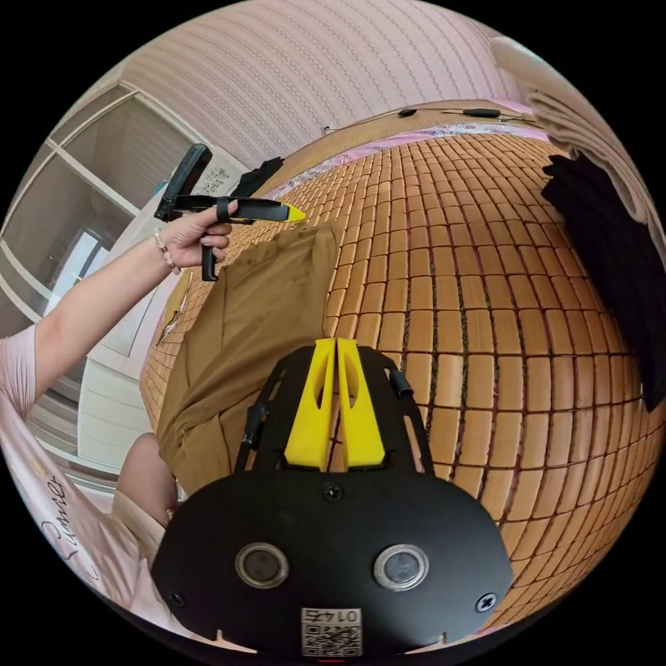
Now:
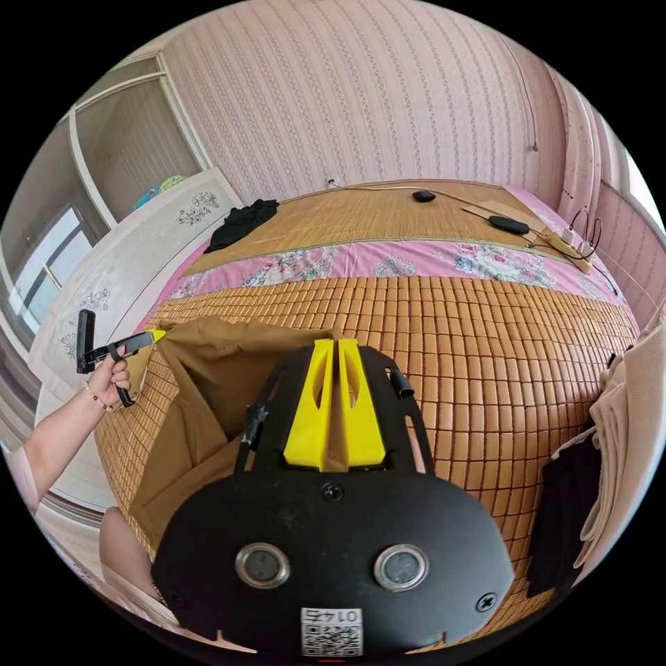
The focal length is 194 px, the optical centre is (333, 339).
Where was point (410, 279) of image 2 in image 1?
[391, 149]
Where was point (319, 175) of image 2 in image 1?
[315, 126]
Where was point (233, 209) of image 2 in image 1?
[243, 175]
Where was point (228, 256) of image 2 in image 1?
hidden
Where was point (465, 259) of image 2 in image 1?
[440, 131]
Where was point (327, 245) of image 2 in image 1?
[326, 160]
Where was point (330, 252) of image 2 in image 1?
[329, 161]
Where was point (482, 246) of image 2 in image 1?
[456, 124]
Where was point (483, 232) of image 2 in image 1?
[458, 120]
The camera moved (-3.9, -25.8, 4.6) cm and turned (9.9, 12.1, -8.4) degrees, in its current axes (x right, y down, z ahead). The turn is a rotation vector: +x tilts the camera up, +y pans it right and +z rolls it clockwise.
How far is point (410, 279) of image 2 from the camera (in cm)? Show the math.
Same point in image 1: (391, 149)
Lens distortion: too large to triangulate
Depth by eye: about 39.4 cm
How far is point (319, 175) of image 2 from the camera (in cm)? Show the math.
Same point in image 1: (315, 126)
Lens distortion: too large to triangulate
Depth by eye: about 107.1 cm
